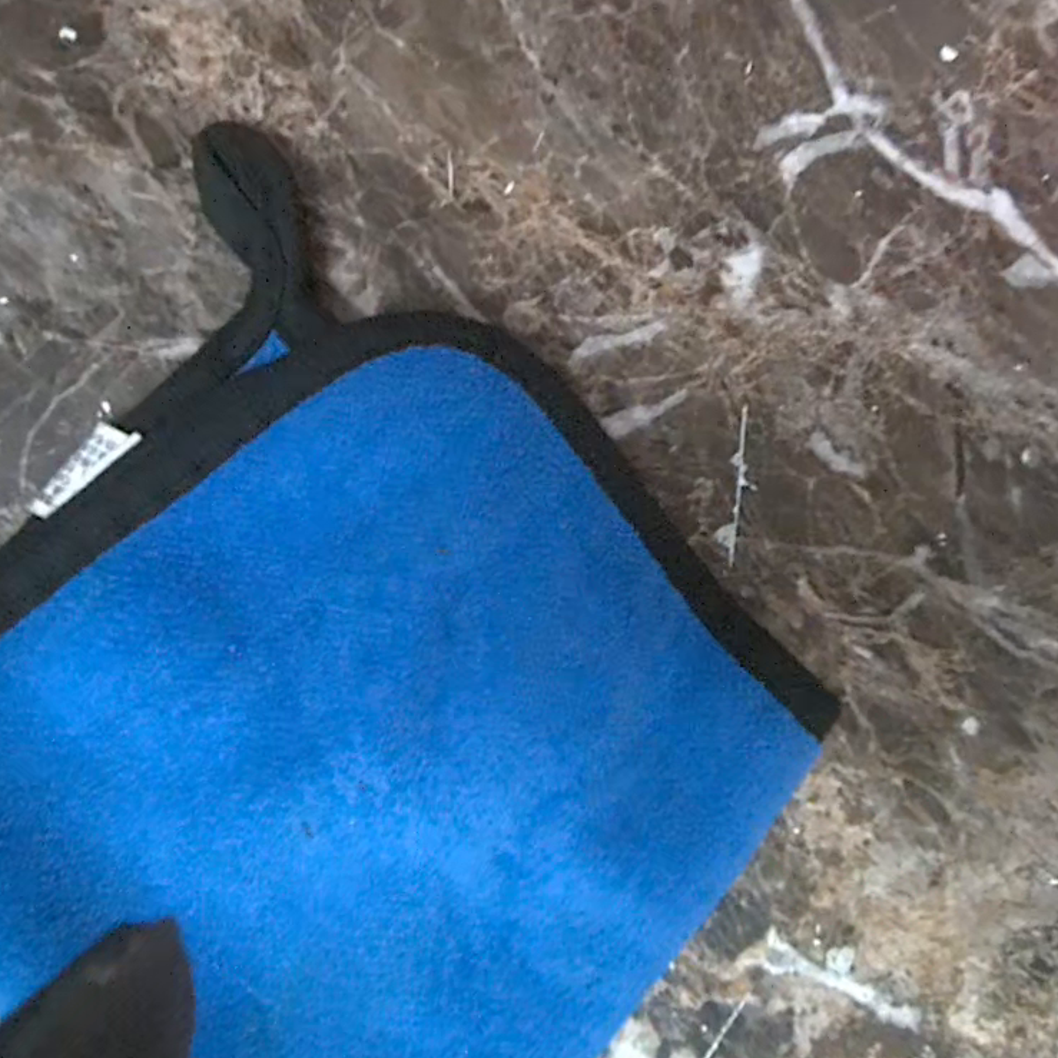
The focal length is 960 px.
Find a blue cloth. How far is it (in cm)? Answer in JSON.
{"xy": [321, 729], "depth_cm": 19.3}
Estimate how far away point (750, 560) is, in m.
0.23
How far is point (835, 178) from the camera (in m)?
0.24
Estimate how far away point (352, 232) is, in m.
0.21
